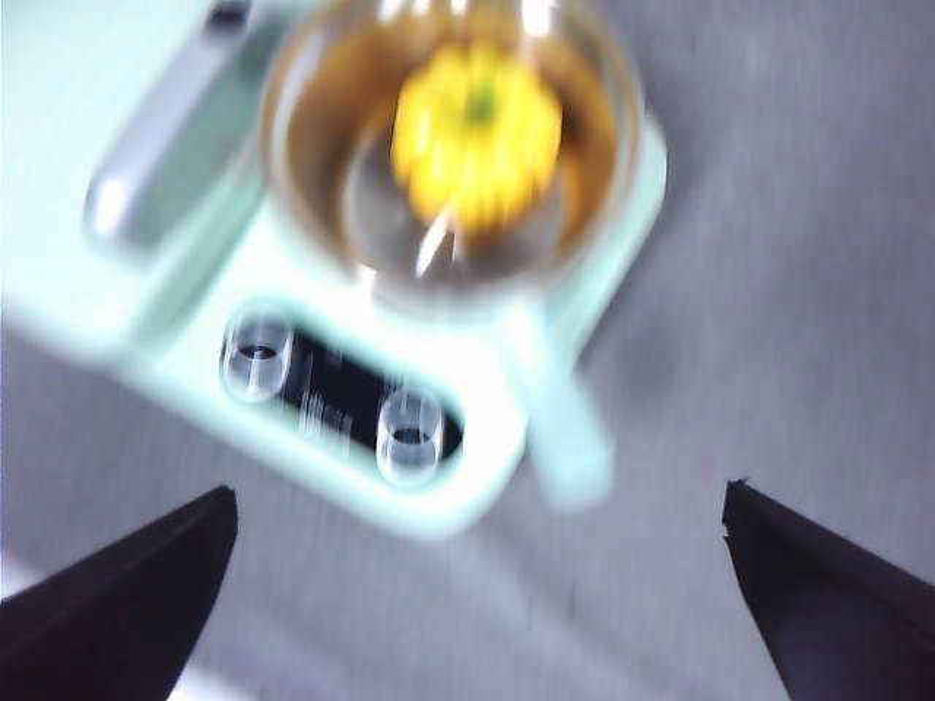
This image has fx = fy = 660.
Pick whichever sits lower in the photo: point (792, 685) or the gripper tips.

Point (792, 685)

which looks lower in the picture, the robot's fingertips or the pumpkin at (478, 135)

The robot's fingertips

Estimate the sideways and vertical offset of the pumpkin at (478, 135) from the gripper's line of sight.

Left 1 mm and up 54 mm

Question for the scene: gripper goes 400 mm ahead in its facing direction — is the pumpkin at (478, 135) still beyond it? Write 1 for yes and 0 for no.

0

